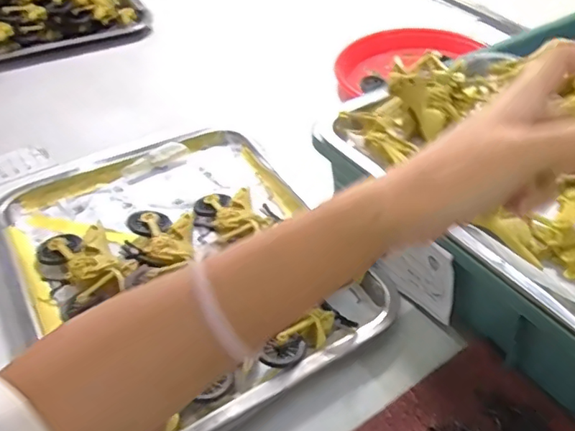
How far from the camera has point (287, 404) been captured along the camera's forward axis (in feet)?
1.326

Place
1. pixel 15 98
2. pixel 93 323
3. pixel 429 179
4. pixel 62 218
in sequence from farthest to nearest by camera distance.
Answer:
pixel 15 98 → pixel 62 218 → pixel 93 323 → pixel 429 179

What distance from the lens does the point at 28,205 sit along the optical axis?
612 mm

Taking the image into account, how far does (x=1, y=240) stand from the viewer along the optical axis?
564mm

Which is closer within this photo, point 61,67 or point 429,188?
point 429,188

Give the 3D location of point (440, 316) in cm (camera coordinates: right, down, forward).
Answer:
(12.7, 8.3, 42.2)

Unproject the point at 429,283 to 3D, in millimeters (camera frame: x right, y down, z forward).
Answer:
(117, 56, 424)

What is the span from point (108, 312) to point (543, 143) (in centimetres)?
22.3

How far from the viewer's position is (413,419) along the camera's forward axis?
373 millimetres

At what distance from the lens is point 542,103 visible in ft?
0.817

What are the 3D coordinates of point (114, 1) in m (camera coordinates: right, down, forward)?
(-0.248, -0.323, 0.918)

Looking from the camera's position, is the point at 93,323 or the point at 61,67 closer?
the point at 93,323

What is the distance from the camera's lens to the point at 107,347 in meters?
0.278

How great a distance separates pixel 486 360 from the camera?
1.294ft

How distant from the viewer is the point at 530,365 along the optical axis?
0.367 meters

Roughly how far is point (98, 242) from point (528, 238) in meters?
0.380

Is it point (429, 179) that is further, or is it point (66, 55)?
point (66, 55)

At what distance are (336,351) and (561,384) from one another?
169 mm

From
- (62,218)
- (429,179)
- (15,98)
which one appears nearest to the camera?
(429,179)

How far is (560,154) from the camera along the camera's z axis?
226mm

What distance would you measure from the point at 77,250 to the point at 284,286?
1.048 feet

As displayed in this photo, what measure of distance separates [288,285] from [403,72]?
0.279 metres

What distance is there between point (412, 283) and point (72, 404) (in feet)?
0.880
